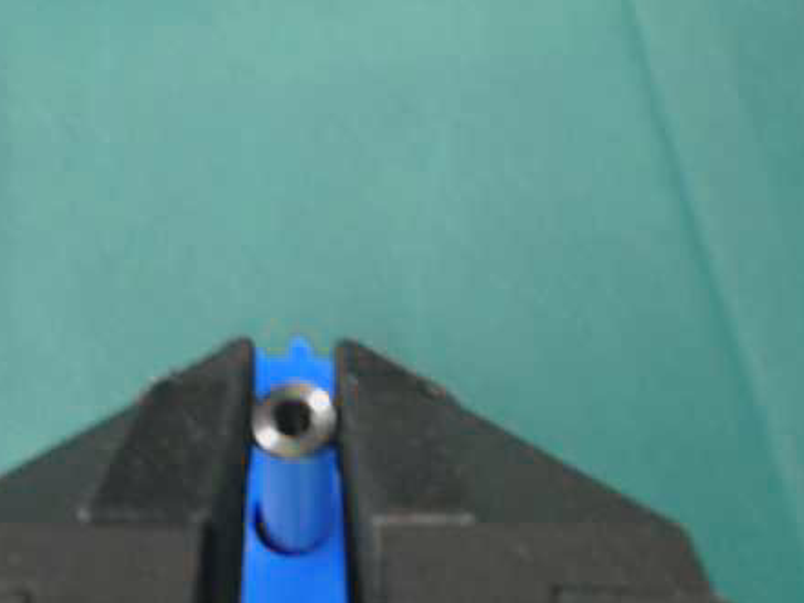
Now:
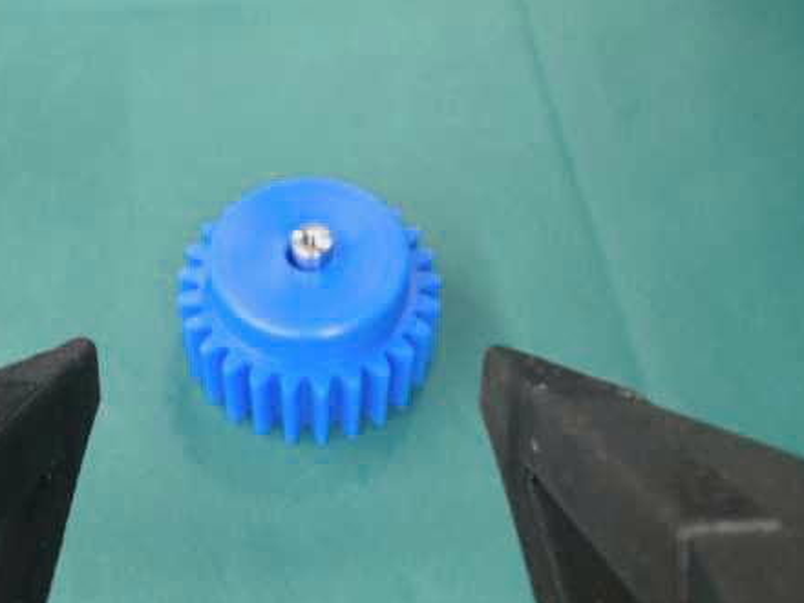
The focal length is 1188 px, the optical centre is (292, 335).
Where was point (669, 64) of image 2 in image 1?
out of view
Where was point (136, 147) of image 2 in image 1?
[28, 218]
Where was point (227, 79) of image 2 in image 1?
[170, 99]
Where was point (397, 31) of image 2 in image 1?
[430, 18]
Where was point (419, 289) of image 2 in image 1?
hidden
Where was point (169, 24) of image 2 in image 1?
[83, 4]
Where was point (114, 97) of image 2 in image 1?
out of view
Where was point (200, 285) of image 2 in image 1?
hidden
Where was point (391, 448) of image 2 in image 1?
out of view
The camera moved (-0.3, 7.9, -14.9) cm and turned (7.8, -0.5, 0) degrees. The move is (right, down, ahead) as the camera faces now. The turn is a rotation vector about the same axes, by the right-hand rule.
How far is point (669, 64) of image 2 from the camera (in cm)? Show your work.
Same point in image 1: out of view, so can't triangulate
Depth ≈ 44.6 cm
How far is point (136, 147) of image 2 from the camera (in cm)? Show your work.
Same point in image 1: (28, 218)
Lens distortion: small
Corrected for the turn = (28, 218) rotated by (-7.8, 0.5, 0) degrees = (40, 380)
Disparity in y = 380 - 147 = 233 px
Pixels from centre = 380 - 335 = 45 px
Depth = (focal length × move down - pixels from centre × move ahead) / disparity = (1188 × 7.9 - 45 × (-14.9)) / 233 = (9385.2 - (-670.5)) / 233 = 10055.7 / 233 = 43.2 cm
